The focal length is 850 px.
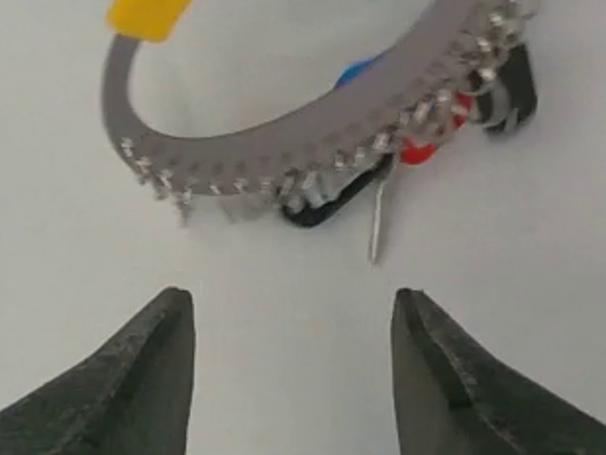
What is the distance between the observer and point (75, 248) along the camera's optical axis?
0.277 metres

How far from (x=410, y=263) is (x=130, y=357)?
8.27 inches

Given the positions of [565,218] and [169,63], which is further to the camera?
[565,218]

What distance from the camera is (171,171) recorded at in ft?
0.799

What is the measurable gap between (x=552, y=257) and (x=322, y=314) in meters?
0.096

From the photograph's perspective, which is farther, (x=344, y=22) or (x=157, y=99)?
(x=344, y=22)

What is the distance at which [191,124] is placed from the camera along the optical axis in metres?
0.298

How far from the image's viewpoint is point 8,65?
11.21 inches

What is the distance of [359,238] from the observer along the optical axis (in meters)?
0.305

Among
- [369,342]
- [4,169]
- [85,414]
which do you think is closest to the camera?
[85,414]

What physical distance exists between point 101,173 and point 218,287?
0.055m

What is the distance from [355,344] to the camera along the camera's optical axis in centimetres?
29.6

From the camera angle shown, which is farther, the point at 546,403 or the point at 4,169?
the point at 4,169

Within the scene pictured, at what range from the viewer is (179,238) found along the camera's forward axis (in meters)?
0.287

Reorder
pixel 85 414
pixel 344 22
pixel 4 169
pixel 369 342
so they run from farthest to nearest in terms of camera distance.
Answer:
pixel 344 22
pixel 369 342
pixel 4 169
pixel 85 414

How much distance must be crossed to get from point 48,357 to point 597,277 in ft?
0.675

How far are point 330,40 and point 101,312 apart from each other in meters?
0.133

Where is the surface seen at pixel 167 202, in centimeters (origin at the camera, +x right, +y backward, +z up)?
(-4.6, -28.9, 0.8)

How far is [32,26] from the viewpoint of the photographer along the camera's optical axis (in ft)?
0.951

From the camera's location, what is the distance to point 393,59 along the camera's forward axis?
0.792 ft

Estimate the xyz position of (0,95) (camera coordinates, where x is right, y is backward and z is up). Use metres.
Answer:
(-0.102, -0.282, 0.045)

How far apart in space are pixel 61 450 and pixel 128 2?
15.4cm

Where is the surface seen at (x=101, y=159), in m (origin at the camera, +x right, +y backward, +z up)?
(-0.069, -0.286, 0.023)
